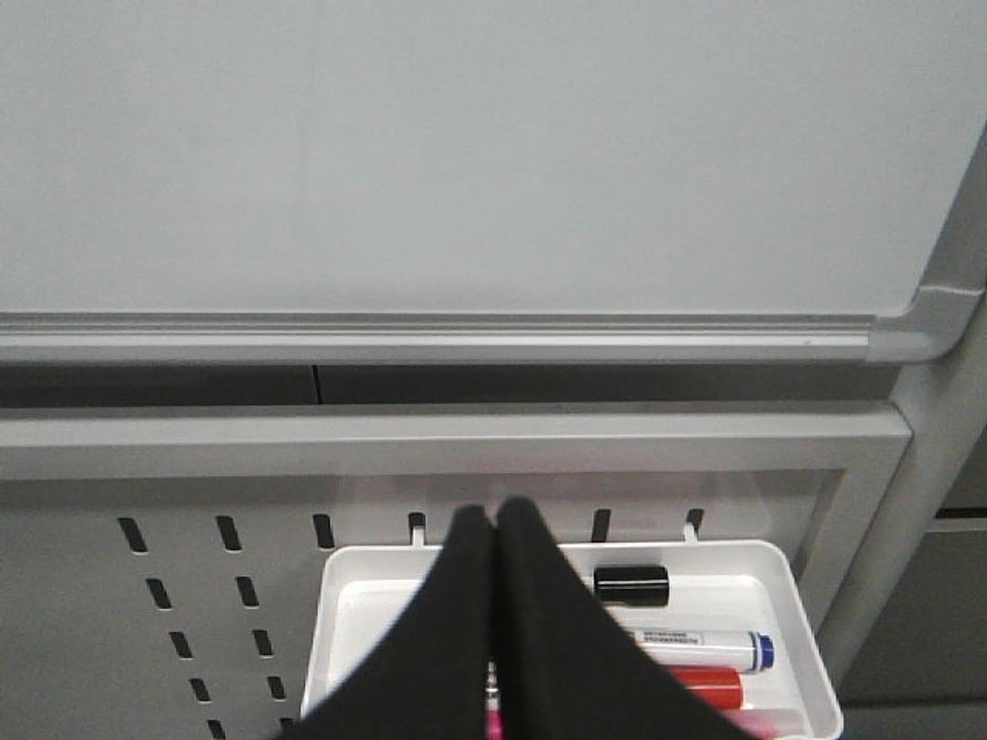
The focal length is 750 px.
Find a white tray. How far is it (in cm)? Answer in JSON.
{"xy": [771, 563], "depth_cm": 32.9}
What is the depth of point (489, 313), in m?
0.26
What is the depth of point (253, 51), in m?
0.21
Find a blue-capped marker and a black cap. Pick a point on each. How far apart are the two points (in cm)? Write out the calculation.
Blue-capped marker: at (702, 639), depth ≈ 30.5 cm
Black cap: at (631, 583), depth ≈ 32.9 cm
Gap across the image ≈ 2.8 cm
Depth gap = 32.9 - 30.5 = 2.4 cm
Total distance = √(gap across the image² + depth gap²) = √(2.8² + 2.4²) = 3.7 cm
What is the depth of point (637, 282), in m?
0.26
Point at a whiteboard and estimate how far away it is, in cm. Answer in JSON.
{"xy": [464, 154], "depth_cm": 23.1}
